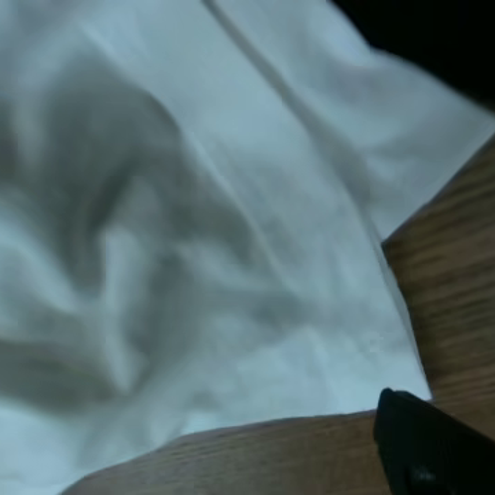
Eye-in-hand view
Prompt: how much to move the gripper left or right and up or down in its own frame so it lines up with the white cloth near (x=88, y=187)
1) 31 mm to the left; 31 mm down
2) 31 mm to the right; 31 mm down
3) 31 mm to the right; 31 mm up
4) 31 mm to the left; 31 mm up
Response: 4) 31 mm to the left; 31 mm up

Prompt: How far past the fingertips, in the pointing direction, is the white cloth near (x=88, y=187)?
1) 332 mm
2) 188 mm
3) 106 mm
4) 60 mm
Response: 4) 60 mm

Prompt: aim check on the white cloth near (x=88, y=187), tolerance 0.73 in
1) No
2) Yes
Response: 1) No

